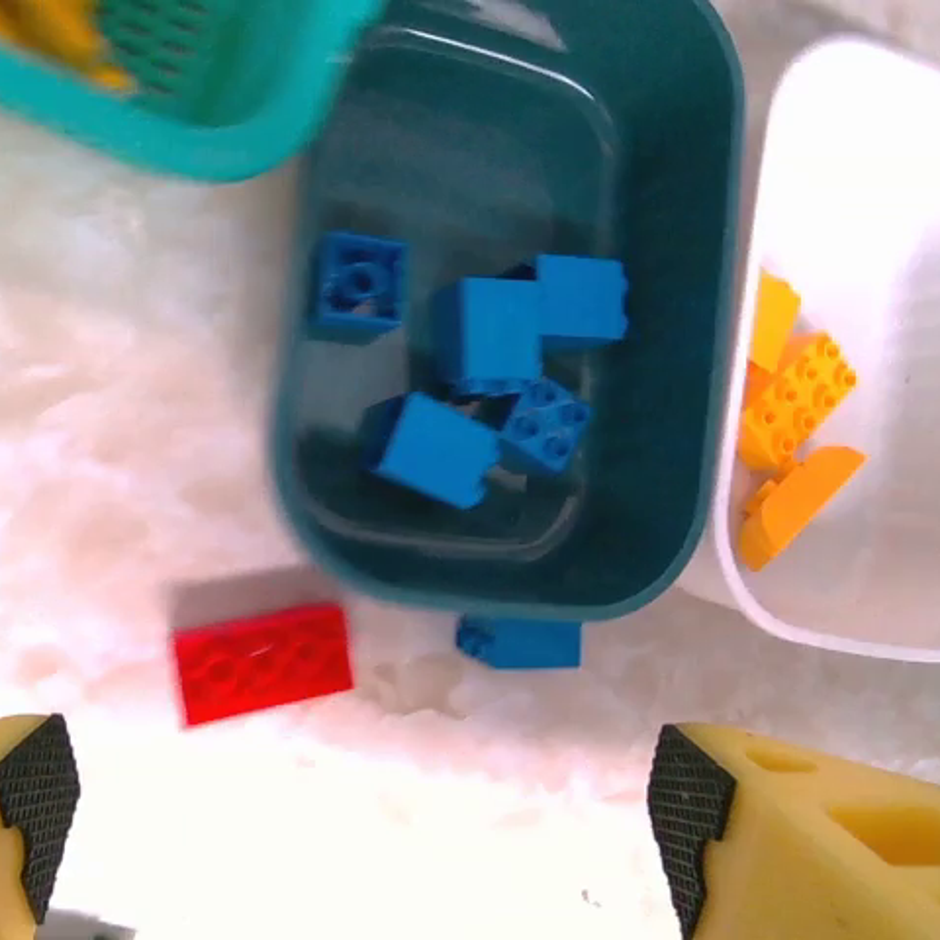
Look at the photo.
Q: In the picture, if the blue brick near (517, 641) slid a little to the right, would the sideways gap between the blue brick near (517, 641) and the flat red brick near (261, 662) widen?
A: yes
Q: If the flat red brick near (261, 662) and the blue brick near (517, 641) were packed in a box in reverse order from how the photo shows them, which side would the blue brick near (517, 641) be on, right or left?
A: left
